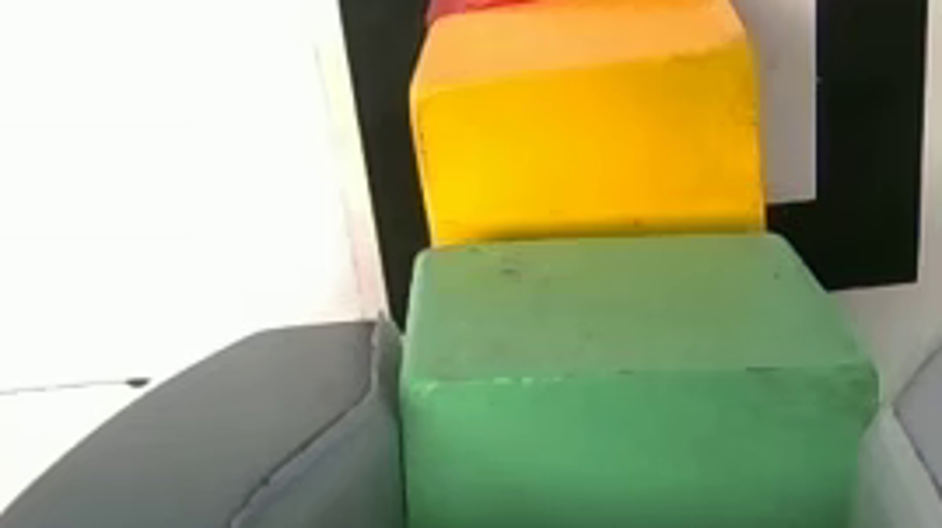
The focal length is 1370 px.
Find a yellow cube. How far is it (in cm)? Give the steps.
Pixel: (586, 113)
Edges: (416, 121), (755, 103)
Span in the image = √((755 - 416)² + (121 - 103)²) = 339 px
Real span ≈ 3.8 cm
Distance from the camera = focal length × real span / span in the image = 1370 × 3.8 / 339 = 15.4 cm
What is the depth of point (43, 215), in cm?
25.7
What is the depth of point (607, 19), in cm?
17.3
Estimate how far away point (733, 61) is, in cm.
15.2
